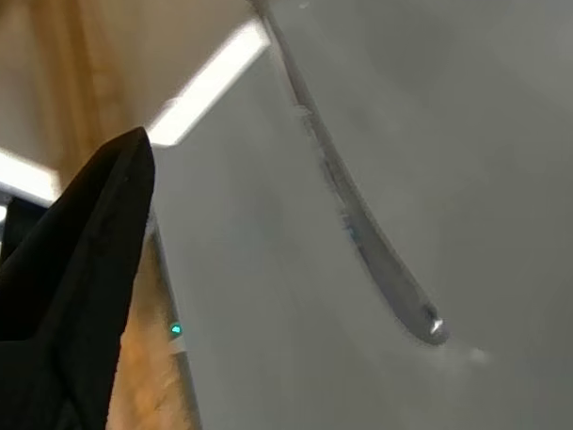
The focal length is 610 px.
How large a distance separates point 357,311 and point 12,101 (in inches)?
4.51

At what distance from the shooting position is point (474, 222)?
15.7 cm

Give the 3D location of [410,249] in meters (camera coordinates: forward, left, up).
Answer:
(0.169, -0.034, -0.010)

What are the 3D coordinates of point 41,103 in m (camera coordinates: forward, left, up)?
(0.183, 0.071, 0.033)

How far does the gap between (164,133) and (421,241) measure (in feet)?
0.263

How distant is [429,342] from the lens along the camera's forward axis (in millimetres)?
162

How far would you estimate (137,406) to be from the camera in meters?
0.144

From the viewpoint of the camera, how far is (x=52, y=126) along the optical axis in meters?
0.178

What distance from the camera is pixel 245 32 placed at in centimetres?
16.4

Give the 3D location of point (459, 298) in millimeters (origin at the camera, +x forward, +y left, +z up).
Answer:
(158, -45, -22)

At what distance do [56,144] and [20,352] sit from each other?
0.112 metres

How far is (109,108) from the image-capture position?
7.01 inches

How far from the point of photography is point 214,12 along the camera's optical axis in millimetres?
169

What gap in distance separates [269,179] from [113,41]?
6.6 cm

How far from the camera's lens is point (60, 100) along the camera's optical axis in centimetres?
18.0

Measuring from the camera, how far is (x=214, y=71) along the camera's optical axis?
0.559 ft
